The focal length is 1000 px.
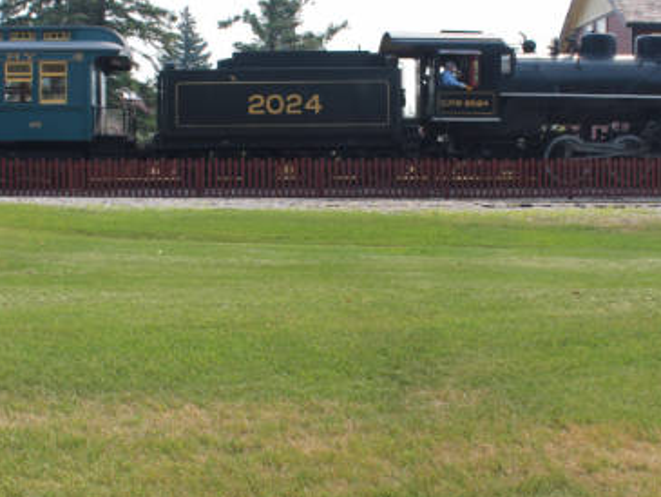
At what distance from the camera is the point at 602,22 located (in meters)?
40.5

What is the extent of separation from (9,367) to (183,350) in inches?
43.5

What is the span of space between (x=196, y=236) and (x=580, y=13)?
106 ft

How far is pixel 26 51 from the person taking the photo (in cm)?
2330

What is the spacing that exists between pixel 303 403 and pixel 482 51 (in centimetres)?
1913

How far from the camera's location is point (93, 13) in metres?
43.5

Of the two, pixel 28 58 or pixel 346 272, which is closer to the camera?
pixel 346 272

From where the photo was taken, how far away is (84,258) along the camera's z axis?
11.5m

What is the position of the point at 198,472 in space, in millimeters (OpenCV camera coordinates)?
(-591, 994, 4487)

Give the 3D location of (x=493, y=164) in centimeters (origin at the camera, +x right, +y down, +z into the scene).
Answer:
(382, -199, 2368)

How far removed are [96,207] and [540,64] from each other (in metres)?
11.3

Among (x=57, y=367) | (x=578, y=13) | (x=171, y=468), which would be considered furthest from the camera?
(x=578, y=13)

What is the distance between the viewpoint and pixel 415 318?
773 centimetres

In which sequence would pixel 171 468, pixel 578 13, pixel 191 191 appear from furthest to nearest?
pixel 578 13
pixel 191 191
pixel 171 468

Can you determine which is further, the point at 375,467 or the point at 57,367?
the point at 57,367

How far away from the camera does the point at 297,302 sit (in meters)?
8.37

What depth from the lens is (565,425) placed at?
5.23m

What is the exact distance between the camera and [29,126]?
77.0ft

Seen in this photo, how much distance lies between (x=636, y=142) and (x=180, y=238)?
45.4ft

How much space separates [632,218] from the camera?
18231 millimetres

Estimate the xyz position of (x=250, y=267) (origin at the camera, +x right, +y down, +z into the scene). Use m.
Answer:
(-0.88, 0.21, 10.98)

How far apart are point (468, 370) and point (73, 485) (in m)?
2.74
